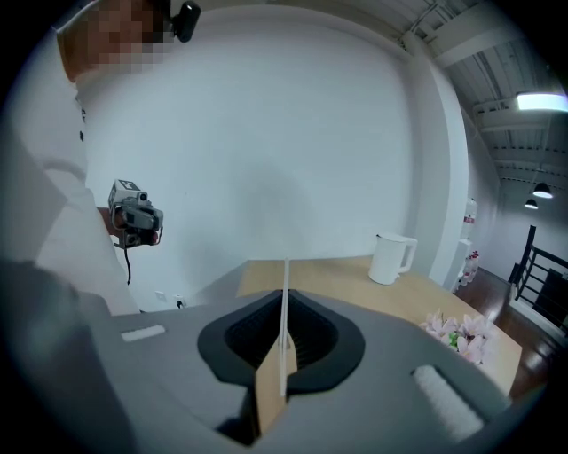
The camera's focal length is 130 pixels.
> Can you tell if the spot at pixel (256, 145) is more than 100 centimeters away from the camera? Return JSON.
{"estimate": false}
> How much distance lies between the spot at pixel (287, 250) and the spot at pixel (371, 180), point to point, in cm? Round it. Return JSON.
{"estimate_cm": 67}
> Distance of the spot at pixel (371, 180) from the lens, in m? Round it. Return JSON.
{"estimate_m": 0.72}
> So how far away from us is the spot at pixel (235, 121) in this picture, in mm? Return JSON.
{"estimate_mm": 576}
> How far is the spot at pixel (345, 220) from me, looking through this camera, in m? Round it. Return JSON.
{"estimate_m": 0.76}
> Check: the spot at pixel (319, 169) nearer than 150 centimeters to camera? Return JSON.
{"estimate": true}
